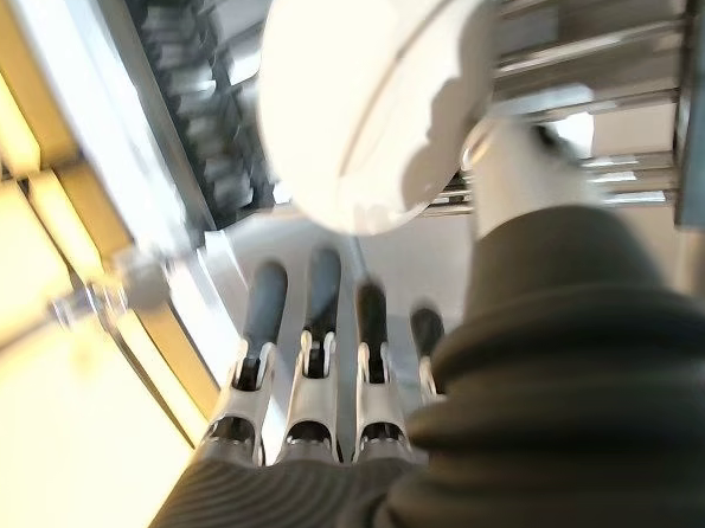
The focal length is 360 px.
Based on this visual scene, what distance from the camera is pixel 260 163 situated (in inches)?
14.17

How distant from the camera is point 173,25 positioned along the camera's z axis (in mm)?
297

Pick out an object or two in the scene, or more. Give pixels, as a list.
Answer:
- plate [375,88]

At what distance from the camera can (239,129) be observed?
0.346m

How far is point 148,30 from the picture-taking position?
286 millimetres
